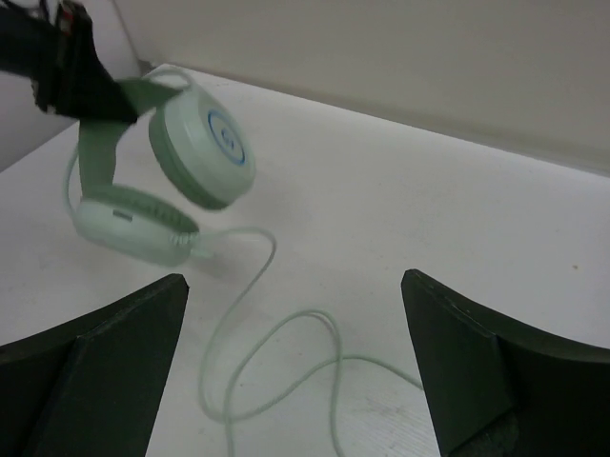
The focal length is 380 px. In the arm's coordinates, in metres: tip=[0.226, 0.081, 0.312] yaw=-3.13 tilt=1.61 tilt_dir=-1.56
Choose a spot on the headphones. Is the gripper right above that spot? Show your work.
Headphones: pixel (197, 142)
Going straight down, the gripper lands at: (328, 451)
Gap right in the image ≈ -0.086 m
Gap up in the image ≈ 0.169 m
Image right, in the arm's axes = (cos(yaw), sin(yaw)) = (cos(-3.13), sin(-3.13)) = (-1.000, -0.012)
Image up, in the arm's axes = (-sin(yaw), cos(yaw)) = (0.012, -1.000)
Move = gap right · image right + gap up · image up = -0.086 · (-1.000, -0.012) + 0.169 · (0.012, -1.000) = (0.088, -0.168) m
New position = tip + move = (0.226, 0.081) + (0.088, -0.168) = (0.314, -0.087) m
Length of the move = √(0.088² + (-0.168)²) = 0.190 m
Lined up (within 0.02 m)? 0.190 ≥ 0.02, so no
